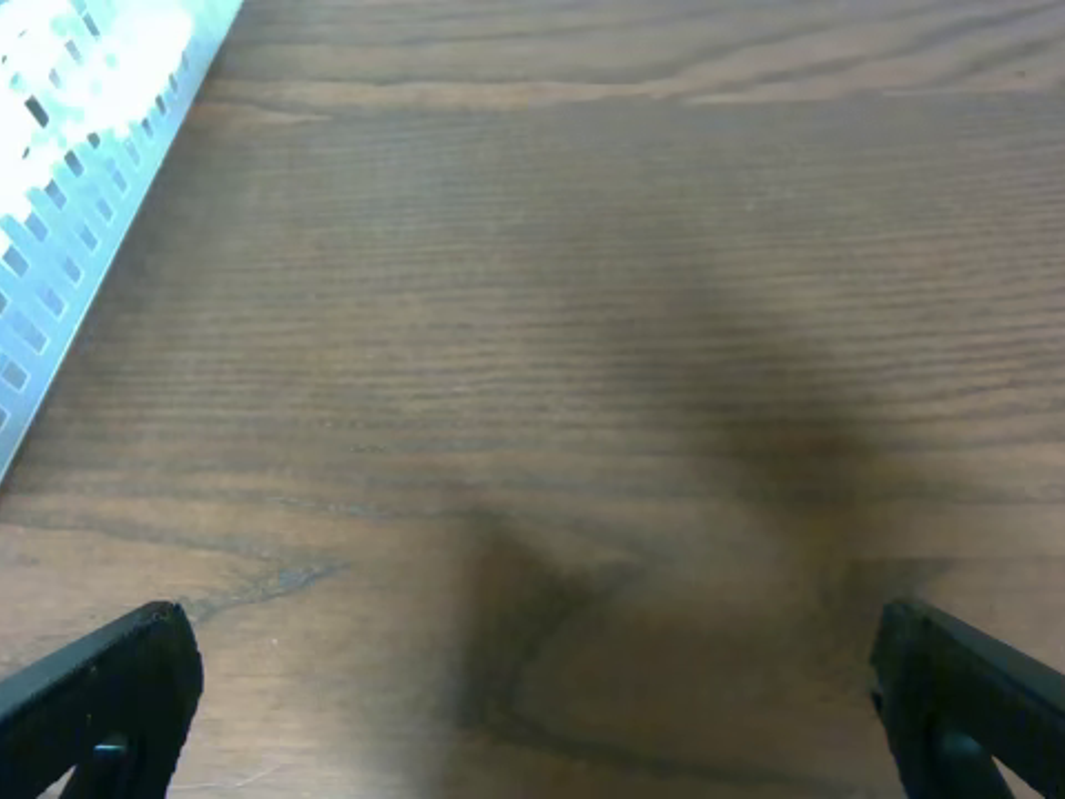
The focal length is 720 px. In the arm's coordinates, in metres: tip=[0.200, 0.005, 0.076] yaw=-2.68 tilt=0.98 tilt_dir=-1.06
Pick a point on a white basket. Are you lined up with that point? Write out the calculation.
White basket: pixel (3, 103)
Spot straight below the gripper: (546, 738)
Error right in the image ~ -0.147 m
Error up in the image ~ 0.152 m
Image right, in the arm's axes = (cos(yaw), sin(yaw)) = (cos(-2.68), sin(-2.68)) = (-0.895, -0.445)
Image up, in the arm's axes = (-sin(yaw), cos(yaw)) = (0.445, -0.895)
Move = error right * image right + error up * image up = -0.147 * (-0.895, -0.445) + 0.152 * (0.445, -0.895) = (0.199, -0.071) m
Goal = tip + move = (0.200, 0.005) + (0.199, -0.071) = (0.399, -0.066) m
Length of the move = sqrt(0.199**2 + (-0.071)**2) = 0.211 m
Lined up (within 0.02 m)? 0.211 >= 0.02, so no
